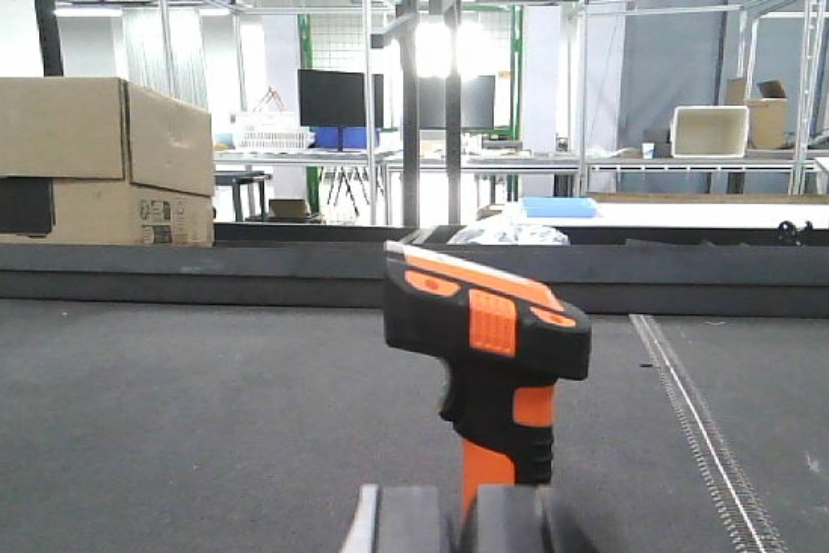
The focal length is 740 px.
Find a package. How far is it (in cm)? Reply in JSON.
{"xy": [83, 159], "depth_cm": 100.0}
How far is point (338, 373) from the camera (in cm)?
74.2
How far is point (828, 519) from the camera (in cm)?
46.9
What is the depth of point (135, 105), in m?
1.004
